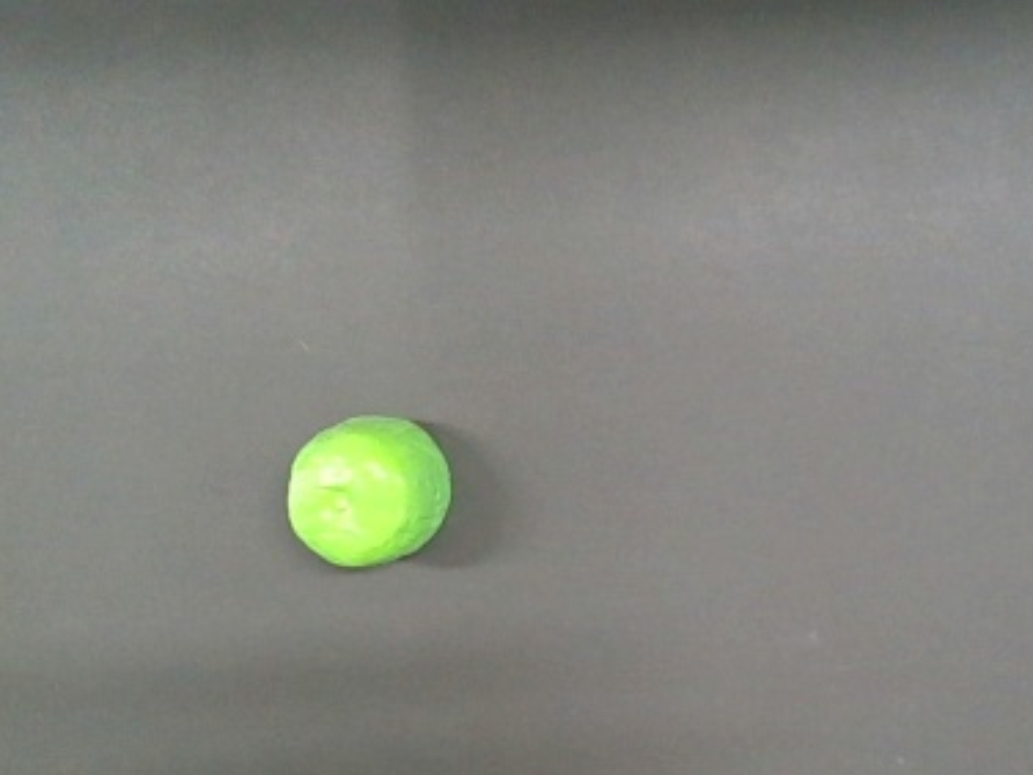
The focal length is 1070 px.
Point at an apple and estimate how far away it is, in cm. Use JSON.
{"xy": [366, 493], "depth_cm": 49.8}
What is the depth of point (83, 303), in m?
0.56
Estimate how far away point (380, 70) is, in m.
0.54
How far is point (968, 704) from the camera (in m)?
0.58
